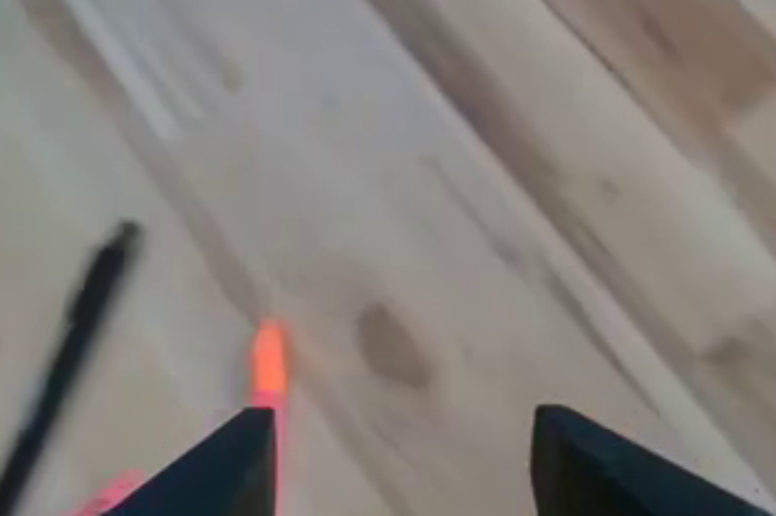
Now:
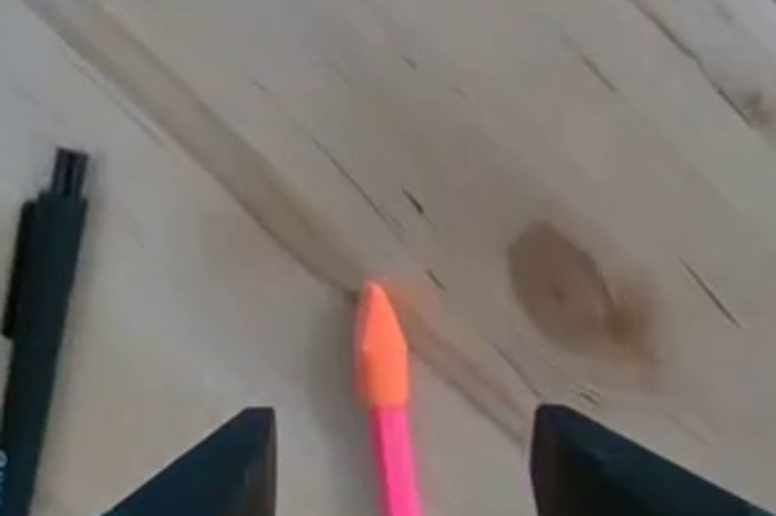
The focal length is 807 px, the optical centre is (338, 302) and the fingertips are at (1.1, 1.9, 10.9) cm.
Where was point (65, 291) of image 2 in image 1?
[102, 303]
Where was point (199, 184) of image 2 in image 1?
[192, 255]
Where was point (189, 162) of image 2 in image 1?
[190, 242]
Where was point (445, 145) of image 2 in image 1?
[330, 252]
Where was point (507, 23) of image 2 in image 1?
[378, 193]
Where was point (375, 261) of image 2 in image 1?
[279, 310]
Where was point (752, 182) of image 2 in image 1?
[508, 301]
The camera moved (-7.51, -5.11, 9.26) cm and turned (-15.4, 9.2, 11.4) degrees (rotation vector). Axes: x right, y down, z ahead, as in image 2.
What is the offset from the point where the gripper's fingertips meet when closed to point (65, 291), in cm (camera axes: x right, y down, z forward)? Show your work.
In image 1: (102, 303)
Lens distortion: small
Without the rotation = (102, 303) rotated by (15.4, -9.2, -11.4) degrees = (-74, 141)
Disparity in y = 141 - 291 = -150 px
Pixels from centre = 141 - 302 = -161 px
Depth = (focal length · move down - pixels from centre · move ahead) / disparity = (807 · (-5.11) - (-161) · 9.26) / (-150) = (-4123.77 - (-1490.86)) / (-150) = -2632.91 / (-150) = 17.6 cm
Right of the camera = (x - centre x) · depth / focal length = (65 - 338) · 17.6 / 807 = -6.0 cm
Down from the camera = (y - centre y) · depth / focal length = (291 - 302) · 17.6 / 807 = -0.2 cm
Offset = (right, down, depth) - fingertips = (-6.0, -0.2, 17.6) - (1.1, 1.9, 10.9) = (-7.1, -2.1, 6.7) cm
Between the fingers? no
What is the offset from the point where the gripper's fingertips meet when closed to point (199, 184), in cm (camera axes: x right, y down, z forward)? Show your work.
In image 1: (192, 255)
Lens distortion: small
Without the rotation = (192, 255) rotated by (15.4, -9.2, -11.4) degrees = (12, 69)
Disparity in x = 12 - 199 = -187 px
Pixels from centre = 12 - 338 = -326 px
Depth = (focal length · move right - pixels from centre · move ahead) / disparity = (807 · (-7.51) - (-326) · 9.26) / (-187) = (-6060.57 - (-3018.76)) / (-187) = -3041.81 / (-187) = 16.3 cm
Right of the camera = (x - centre x) · depth / focal length = (199 - 338) · 16.3 / 807 = -2.8 cm
Down from the camera = (y - centre y) · depth / focal length = (184 - 302) · 16.3 / 807 = -2.4 cm
Offset = (right, down, depth) - fingertips = (-2.8, -2.4, 16.3) - (1.1, 1.9, 10.9) = (-3.9, -4.3, 5.4) cm
Between the fingers? no
